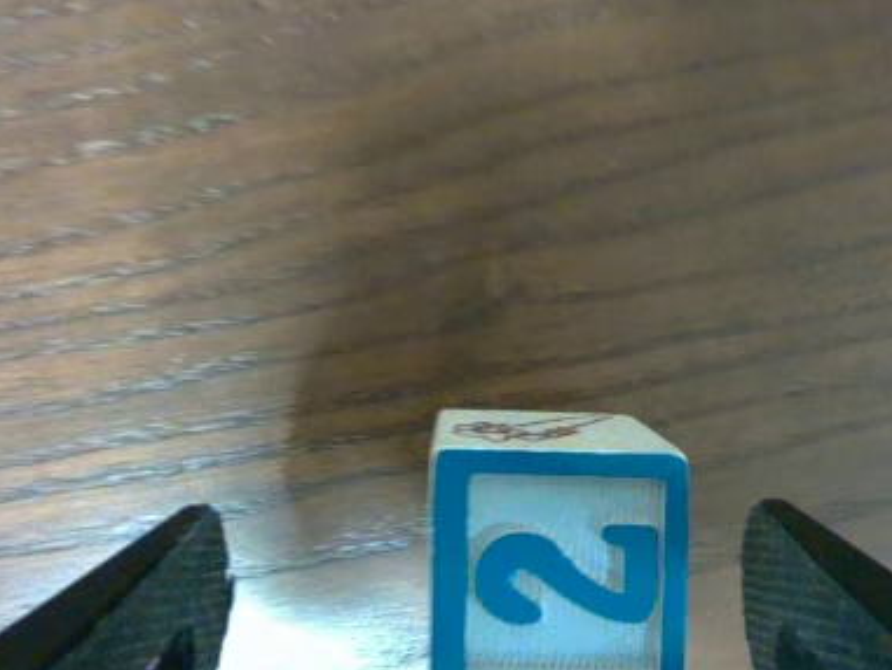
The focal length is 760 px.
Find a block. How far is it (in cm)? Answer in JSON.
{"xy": [558, 486], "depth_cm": 8.6}
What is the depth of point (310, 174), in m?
0.117
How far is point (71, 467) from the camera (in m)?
0.115
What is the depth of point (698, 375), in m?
0.118
